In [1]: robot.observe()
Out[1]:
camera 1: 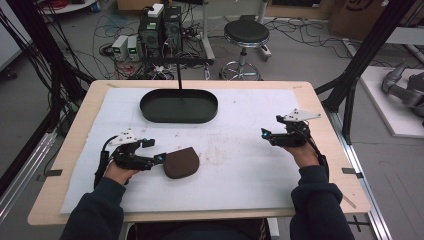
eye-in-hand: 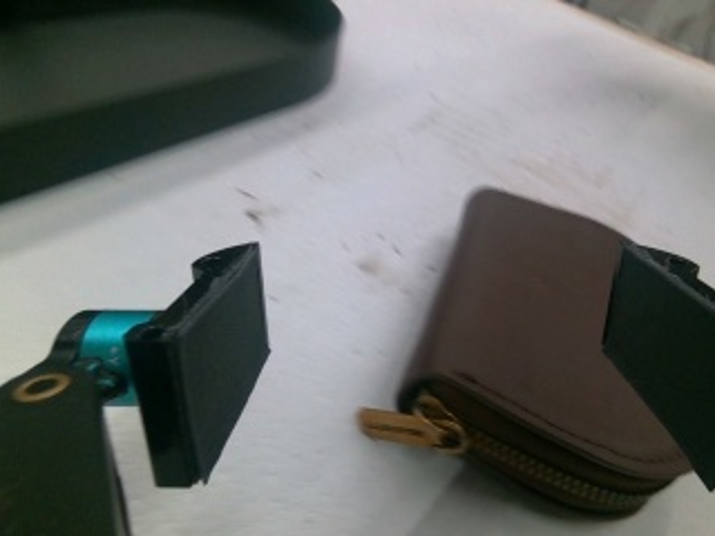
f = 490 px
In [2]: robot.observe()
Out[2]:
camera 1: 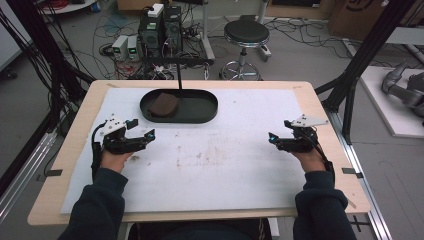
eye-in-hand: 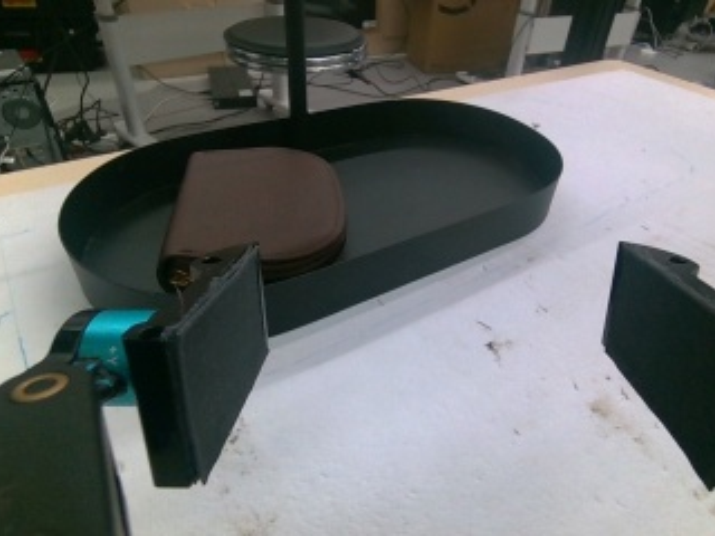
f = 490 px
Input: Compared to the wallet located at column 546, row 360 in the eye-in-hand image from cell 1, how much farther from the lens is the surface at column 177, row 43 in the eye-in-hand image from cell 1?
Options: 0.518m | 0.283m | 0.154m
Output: 0.154m
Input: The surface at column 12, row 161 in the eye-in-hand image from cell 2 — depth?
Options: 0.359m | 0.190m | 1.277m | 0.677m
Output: 1.277m
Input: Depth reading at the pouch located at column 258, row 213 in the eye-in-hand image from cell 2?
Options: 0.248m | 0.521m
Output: 0.248m
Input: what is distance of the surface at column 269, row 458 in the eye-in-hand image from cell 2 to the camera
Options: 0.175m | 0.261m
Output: 0.175m
